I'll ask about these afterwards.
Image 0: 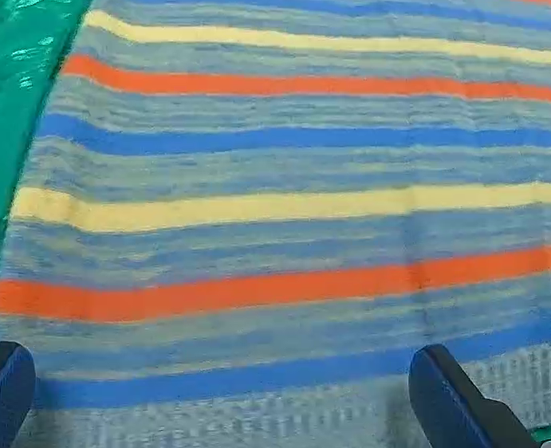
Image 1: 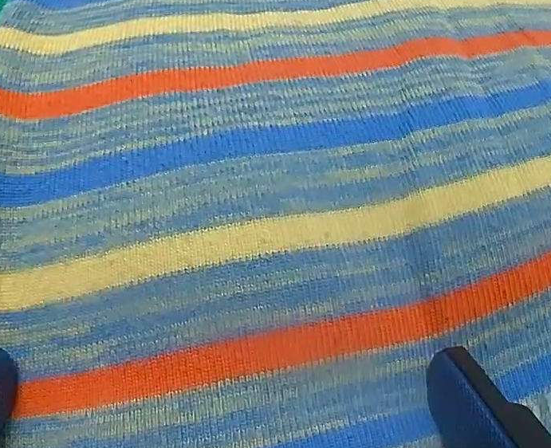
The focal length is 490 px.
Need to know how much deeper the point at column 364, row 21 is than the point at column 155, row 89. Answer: 0.020 meters
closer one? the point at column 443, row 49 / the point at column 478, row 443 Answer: the point at column 478, row 443
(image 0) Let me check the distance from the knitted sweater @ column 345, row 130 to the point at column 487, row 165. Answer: 0.054 meters
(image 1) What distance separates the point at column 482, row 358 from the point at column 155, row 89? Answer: 0.107 meters
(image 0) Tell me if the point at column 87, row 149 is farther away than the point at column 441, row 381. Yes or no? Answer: yes
